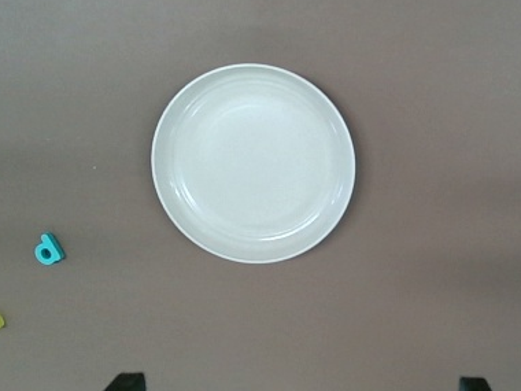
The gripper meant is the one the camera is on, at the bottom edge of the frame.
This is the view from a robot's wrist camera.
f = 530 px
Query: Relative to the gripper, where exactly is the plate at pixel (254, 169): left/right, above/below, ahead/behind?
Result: 75 millimeters left, 42 millimeters up, 385 millimeters forward
